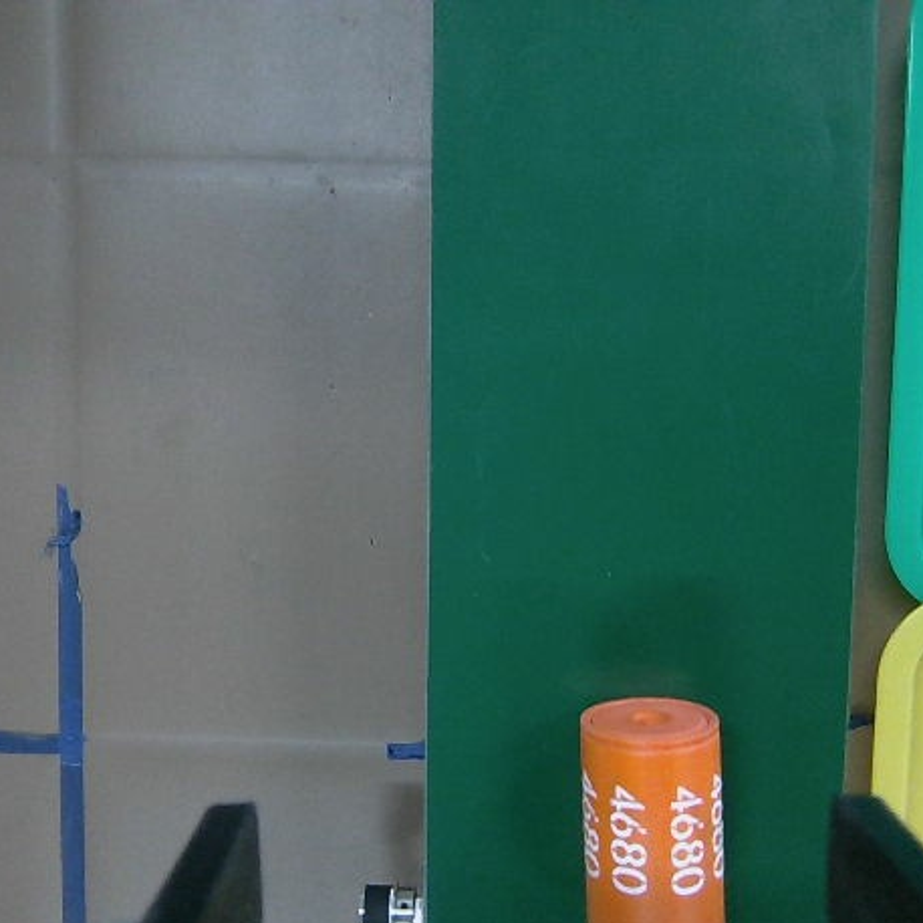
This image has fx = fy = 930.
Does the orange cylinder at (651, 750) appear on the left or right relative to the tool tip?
right
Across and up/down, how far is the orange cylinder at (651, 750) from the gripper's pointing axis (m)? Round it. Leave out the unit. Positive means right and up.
0.04, -0.03
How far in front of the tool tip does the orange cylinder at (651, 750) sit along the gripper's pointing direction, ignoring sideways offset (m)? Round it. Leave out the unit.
0.12
